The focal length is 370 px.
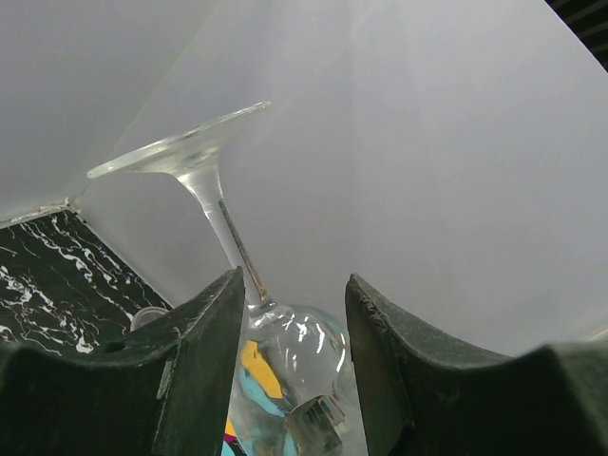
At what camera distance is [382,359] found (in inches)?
3.24

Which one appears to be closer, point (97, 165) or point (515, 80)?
point (515, 80)

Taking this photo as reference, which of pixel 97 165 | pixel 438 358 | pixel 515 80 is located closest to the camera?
pixel 438 358

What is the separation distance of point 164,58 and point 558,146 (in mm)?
766

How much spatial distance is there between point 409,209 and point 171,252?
1.861 feet

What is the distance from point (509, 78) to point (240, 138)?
513 mm

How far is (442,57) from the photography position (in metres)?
0.65

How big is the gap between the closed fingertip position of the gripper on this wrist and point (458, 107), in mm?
642

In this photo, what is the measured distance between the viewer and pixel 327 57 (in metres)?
0.70

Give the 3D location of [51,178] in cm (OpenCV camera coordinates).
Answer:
(-52.4, -11.2, 78.8)

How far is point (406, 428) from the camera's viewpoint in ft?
0.22

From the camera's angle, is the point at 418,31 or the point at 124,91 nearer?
the point at 418,31

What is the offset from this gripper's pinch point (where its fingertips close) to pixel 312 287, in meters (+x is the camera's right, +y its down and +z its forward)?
(0.036, 0.110, 0.699)

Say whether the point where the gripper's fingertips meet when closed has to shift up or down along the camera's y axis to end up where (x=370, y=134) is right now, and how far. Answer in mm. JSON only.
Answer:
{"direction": "up", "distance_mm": 204}

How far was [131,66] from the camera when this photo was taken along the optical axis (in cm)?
70.6

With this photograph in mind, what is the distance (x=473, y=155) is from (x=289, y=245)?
0.41 meters

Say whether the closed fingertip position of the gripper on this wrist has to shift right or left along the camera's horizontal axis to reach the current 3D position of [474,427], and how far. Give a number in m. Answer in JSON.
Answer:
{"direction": "right", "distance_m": 0.025}

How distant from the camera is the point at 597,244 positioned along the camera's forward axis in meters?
0.68

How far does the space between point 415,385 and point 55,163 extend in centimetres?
88.8

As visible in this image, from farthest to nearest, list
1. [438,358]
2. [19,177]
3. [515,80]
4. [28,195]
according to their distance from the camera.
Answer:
[28,195] > [19,177] > [515,80] > [438,358]

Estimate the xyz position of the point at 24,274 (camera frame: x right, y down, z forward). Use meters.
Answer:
(-0.514, 0.082, 0.693)

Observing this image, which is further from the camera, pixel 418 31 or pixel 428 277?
pixel 428 277

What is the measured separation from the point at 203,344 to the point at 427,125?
0.69m

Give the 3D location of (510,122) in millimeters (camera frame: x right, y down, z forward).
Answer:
(379, -192, 653)

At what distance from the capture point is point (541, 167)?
66.3 cm

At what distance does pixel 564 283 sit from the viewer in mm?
714

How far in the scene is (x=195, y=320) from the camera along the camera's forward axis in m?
0.09
